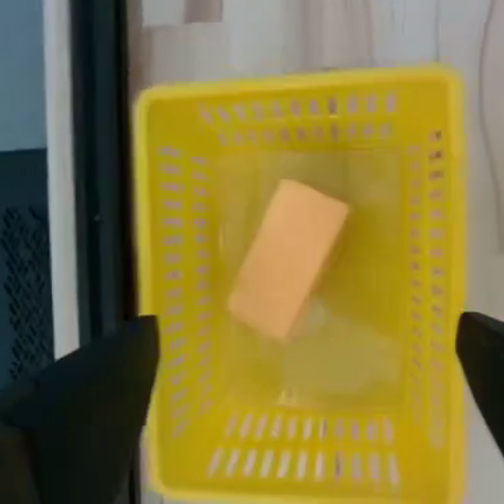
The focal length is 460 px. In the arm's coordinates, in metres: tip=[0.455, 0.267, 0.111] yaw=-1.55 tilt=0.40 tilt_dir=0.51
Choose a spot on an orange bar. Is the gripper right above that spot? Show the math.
Orange bar: pixel (289, 259)
Where the gripper would land: (331, 297)
Offset right in the image ≈ -0.016 m
Offset up in the image ≈ 0.017 m
Image right, in the arm's axes = (cos(yaw), sin(yaw)) = (cos(-1.55), sin(-1.55)) = (0.021, -1.000)
Image up, in the arm's axes = (-sin(yaw), cos(yaw)) = (1.000, 0.021)
Move = offset right × image right + offset up × image up = -0.016 × (0.021, -1.000) + 0.017 × (1.000, 0.021) = (0.017, 0.016) m
New position = tip + move = (0.455, 0.267) + (0.017, 0.016) = (0.472, 0.283) m
Length of the move = √(0.017² + 0.016²) = 0.023 m
Lined up (within 0.02 m)? 0.023 ≥ 0.02, so no
